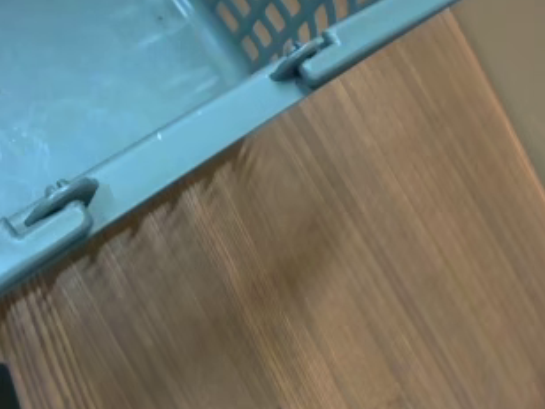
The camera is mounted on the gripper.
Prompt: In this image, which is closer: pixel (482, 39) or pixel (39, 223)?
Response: pixel (39, 223)

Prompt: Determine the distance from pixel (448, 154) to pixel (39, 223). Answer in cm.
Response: 49.7 cm

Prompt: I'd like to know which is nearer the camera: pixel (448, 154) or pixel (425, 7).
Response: pixel (425, 7)

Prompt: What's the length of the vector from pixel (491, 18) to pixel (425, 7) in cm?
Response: 43.8 cm

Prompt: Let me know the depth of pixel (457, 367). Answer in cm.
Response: 52.8 cm

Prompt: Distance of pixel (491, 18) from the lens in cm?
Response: 61.8 cm

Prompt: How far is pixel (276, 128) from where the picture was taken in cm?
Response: 52.5 cm

